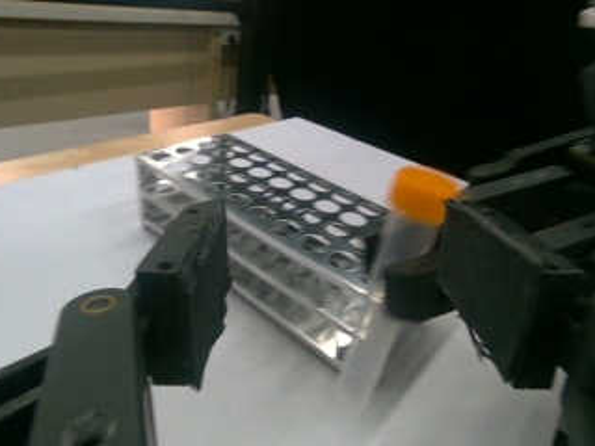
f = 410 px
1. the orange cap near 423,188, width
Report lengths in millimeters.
approximately 16 millimeters
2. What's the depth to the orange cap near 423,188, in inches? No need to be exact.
approximately 5 inches
